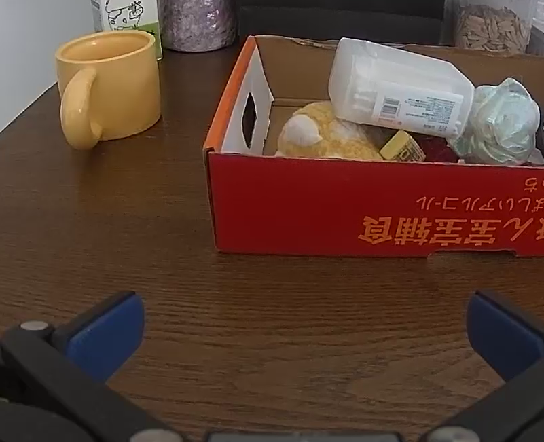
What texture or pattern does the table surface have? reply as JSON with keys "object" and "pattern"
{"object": "table", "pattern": "wood grain"}
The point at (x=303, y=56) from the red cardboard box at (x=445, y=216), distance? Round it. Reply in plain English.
Approximately 0.24 m.
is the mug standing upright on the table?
yes, it's upright
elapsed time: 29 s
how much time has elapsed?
29 s
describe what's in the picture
A gripper with blue pads faces a dark wooden table holding a yellow mug and an open red box with a plush toy, a white translucent bottle and other small items inside.
